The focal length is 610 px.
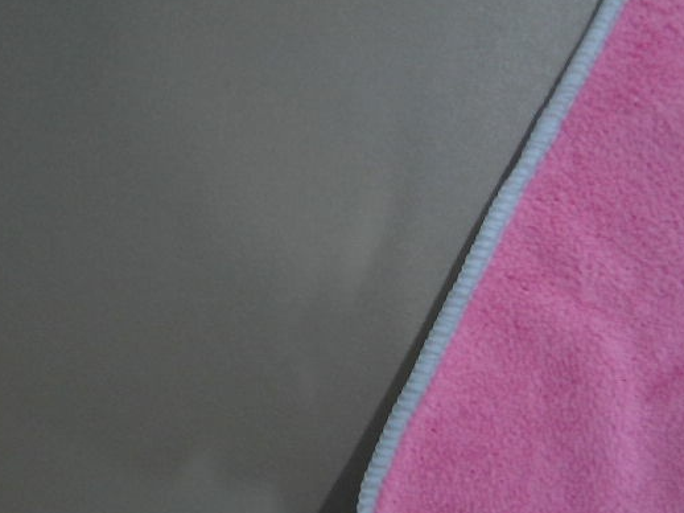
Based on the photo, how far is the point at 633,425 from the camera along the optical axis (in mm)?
187

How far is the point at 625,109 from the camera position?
7.39 inches

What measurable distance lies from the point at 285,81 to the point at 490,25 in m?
0.06

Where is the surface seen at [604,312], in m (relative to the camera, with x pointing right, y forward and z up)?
(0.078, 0.185, -0.017)

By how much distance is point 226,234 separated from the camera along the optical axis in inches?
6.37

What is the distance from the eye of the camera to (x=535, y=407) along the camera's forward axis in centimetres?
18.0

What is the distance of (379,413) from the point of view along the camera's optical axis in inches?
6.76

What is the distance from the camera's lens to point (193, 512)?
0.16m

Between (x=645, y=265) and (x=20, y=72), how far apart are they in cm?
18.3

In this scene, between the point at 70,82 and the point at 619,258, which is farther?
the point at 619,258

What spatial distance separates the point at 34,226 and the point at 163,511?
8.0cm

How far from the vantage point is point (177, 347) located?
0.16 m

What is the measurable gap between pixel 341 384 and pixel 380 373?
0.01 metres

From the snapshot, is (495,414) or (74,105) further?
(495,414)

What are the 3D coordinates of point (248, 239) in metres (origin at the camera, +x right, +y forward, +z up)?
(-0.025, 0.163, 0.004)

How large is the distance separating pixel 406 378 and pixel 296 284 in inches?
1.63

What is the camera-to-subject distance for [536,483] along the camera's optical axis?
0.18 m

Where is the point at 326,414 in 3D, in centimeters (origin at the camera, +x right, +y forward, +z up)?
(-0.4, 16.8, -4.3)

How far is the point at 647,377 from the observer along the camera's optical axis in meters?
0.19

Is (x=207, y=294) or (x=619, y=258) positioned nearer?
(x=207, y=294)

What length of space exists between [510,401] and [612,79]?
10.0 cm
